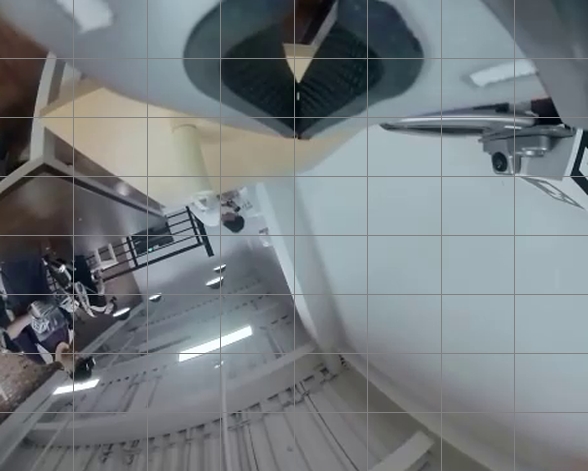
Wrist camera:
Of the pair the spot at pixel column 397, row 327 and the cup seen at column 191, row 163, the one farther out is the spot at pixel column 397, row 327.
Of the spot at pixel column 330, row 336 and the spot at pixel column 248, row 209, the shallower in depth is the spot at pixel column 330, row 336.
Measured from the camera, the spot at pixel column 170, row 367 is 2.85 m away.
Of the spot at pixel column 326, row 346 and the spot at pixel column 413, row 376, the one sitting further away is the spot at pixel column 326, row 346.
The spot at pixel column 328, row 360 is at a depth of 1.95 m.
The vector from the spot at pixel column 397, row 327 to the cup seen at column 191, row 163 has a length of 1.32 m.
